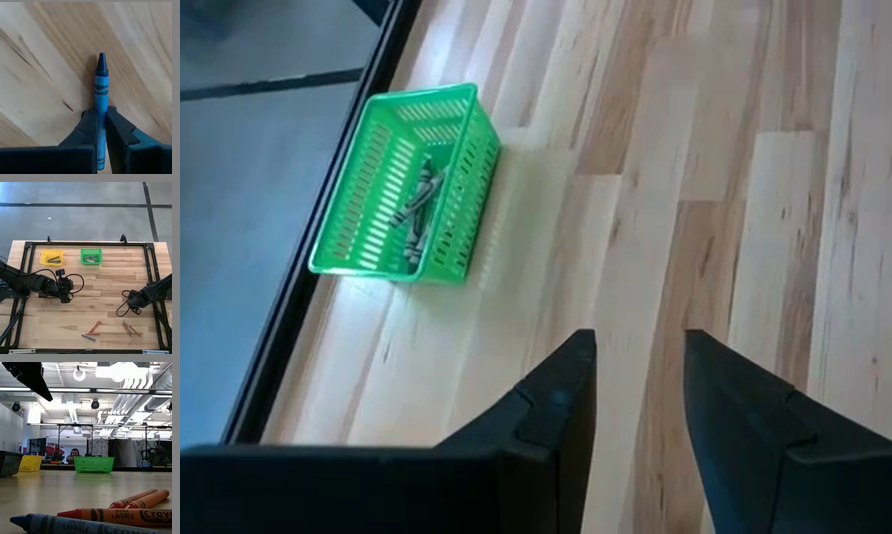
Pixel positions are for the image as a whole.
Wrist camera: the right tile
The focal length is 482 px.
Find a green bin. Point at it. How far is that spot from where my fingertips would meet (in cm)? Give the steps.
Where the fingertips would meet: at (644, 354), depth ~ 11.0 cm
Green bin: at (405, 187), depth ~ 41.3 cm
Ahead = object depth - fingertip depth = 41.3 - 11.0 = 30.3 cm
Right of the fingertips ~ -17.8 cm
Down from the fingertips ~ -9.1 cm
Straight-line distance = sqrt(ahead**2 + right**2 + down**2) = sqrt(30.3**2 + (-17.8)**2 + (-9.1)**2) = 36.3 cm
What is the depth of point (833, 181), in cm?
28.2
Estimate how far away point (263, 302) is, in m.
1.828
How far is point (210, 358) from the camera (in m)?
1.848
